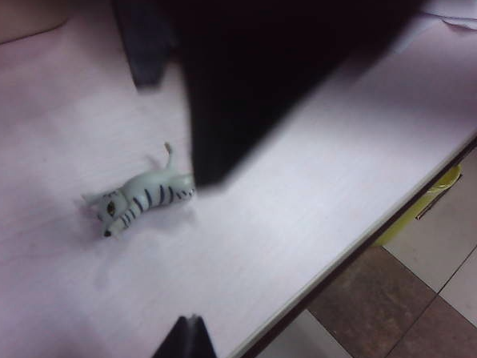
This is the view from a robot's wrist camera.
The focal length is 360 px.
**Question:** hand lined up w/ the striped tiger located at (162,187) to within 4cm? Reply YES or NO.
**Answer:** YES

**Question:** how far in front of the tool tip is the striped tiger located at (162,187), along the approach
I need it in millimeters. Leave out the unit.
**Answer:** 85

